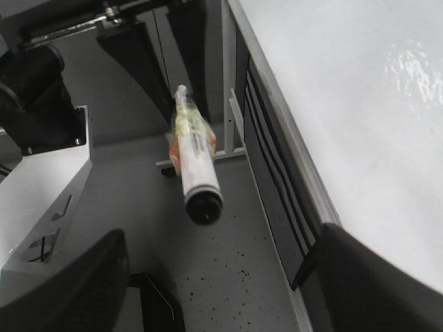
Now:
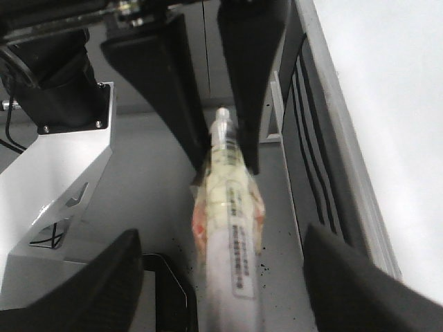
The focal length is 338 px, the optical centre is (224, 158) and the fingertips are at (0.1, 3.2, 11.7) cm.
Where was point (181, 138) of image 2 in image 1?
[155, 98]
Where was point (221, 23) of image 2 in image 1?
[170, 17]
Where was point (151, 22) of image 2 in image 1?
[125, 23]
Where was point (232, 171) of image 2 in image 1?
[190, 111]
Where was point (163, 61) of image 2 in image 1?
[136, 43]
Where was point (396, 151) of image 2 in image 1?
[324, 125]
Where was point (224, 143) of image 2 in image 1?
[184, 99]
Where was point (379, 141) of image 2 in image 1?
[311, 121]
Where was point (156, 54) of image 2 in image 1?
[131, 40]
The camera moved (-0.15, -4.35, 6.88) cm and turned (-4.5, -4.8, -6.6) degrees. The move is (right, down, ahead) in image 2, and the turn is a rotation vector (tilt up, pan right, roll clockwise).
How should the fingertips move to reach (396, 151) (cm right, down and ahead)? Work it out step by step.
Same point in image 1: (324, 125)
Lens distortion: small
Without the rotation = (324, 125) rotated by (4.5, 4.8, 6.6) degrees = (362, 111)
Shift in y = 111 - 151 = -40 px
Pixels from centre = 111 - 158 = -47 px
Depth = (focal length · move down - pixels from centre · move ahead) / shift = (338 · (-4.35) - (-47) · 6.88) / (-40) = (-1470.3 - (-323.36)) / (-40) = -1146.94 / (-40) = 28.7 cm
Right of the camera = (x - centre x) · depth / focal length = (396 - 224) · 28.7 / 338 = 14.6 cm
Down from the camera = (y - centre y) · depth / focal length = (151 - 158) · 28.7 / 338 = -0.6 cm
Offset = (right, down, depth) - fingertips = (14.6, -0.6, 28.7) - (0.1, 3.2, 11.7) = (14.5, -3.8, 17.0) cm
Would closing now pinch that exact spot? no
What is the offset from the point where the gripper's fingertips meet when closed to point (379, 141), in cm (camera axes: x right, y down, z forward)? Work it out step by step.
Same point in image 1: (311, 121)
Lens distortion: small
Without the rotation = (311, 121) rotated by (4.5, 4.8, 6.6) degrees = (348, 105)
Shift in y = 105 - 141 = -36 px
Pixels from centre = 105 - 158 = -53 px
Depth = (focal length · move down - pixels from centre · move ahead) / shift = (338 · (-4.35) - (-53) · 6.88) / (-36) = (-1470.3 - (-364.64)) / (-36) = -1105.66 / (-36) = 30.7 cm
Right of the camera = (x - centre x) · depth / focal length = (379 - 224) · 30.7 / 338 = 14.1 cm
Down from the camera = (y - centre y) · depth / focal length = (141 - 158) · 30.7 / 338 = -1.5 cm
Offset = (right, down, depth) - fingertips = (14.1, -1.5, 30.7) - (0.1, 3.2, 11.7) = (14.0, -4.7, 19.0) cm
Would closing now pinch that exact spot? no
